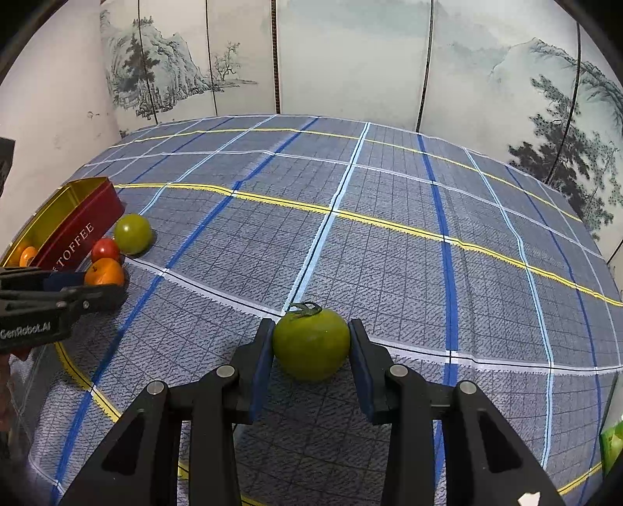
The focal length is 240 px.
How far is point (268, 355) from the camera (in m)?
0.097
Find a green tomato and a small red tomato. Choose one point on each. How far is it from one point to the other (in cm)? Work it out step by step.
Green tomato: pixel (310, 338), depth ≈ 9.6 cm
Small red tomato: pixel (104, 248), depth ≈ 15.0 cm
Difference across the image ≈ 18.1 cm
Depth difference = 15.0 - 9.6 = 5.4 cm
Total distance = sqrt(difference across the image^2 + depth difference^2) = sqrt(18.1^2 + 5.4^2) = 18.9 cm
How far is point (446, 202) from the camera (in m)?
0.226
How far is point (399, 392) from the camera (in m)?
0.067
